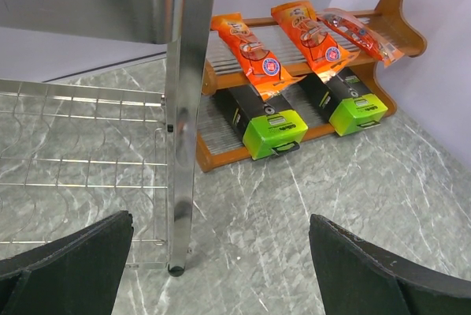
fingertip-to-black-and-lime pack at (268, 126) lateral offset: right: 6.3 centimetres
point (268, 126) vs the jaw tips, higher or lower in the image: higher
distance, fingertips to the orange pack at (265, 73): 32.6 centimetres
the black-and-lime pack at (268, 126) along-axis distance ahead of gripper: 32.3 centimetres
